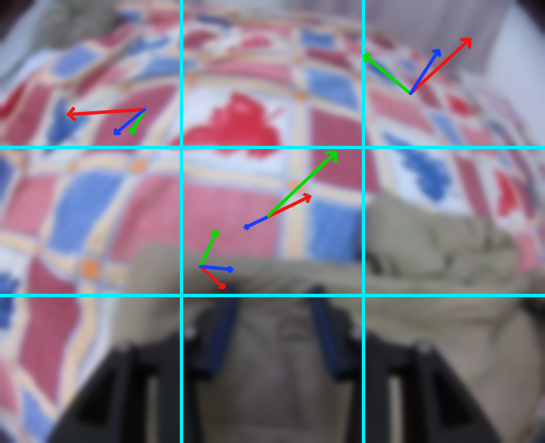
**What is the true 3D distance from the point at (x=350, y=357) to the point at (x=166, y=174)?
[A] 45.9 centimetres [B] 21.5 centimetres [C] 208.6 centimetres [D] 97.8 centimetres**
B

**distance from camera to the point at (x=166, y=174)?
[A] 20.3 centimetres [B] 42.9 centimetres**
A

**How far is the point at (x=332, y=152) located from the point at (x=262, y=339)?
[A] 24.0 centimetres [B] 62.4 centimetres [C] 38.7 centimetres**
A

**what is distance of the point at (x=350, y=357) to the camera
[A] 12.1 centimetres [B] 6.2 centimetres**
B

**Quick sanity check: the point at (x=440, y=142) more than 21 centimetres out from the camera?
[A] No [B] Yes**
B

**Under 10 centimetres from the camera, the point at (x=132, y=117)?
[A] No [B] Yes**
A

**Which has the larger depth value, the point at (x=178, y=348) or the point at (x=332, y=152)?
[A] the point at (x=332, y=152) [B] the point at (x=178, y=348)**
A

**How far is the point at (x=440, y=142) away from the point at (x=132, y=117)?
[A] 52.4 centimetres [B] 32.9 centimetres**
A

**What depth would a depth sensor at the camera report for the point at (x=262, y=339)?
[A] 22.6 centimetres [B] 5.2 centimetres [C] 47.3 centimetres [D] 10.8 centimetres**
D

